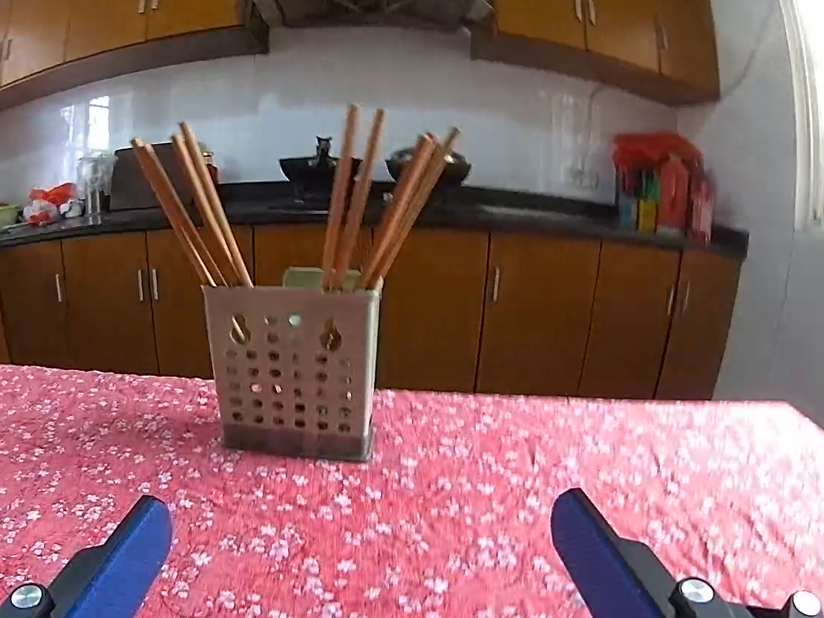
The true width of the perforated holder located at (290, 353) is 12.7 cm.
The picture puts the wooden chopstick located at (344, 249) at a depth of 29.3 cm.
